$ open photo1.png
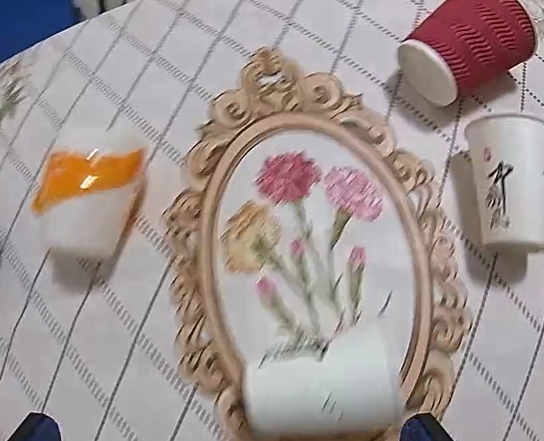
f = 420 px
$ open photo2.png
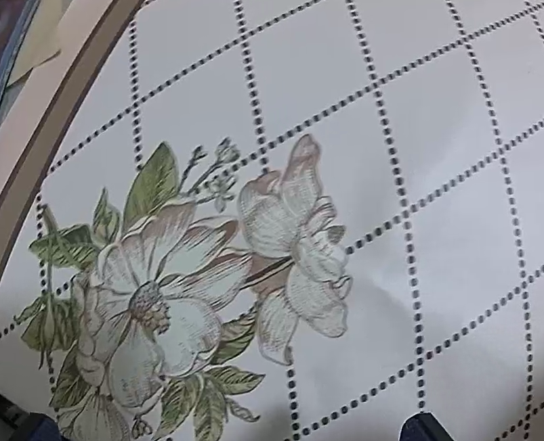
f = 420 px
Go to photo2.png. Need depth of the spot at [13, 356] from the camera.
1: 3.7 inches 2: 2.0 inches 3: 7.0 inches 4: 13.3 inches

3: 7.0 inches

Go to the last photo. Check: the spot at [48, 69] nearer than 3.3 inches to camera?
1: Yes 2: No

2: No

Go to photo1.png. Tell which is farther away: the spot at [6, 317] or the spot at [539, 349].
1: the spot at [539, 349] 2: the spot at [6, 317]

2: the spot at [6, 317]

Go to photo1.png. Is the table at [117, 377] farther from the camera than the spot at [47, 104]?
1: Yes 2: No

2: No

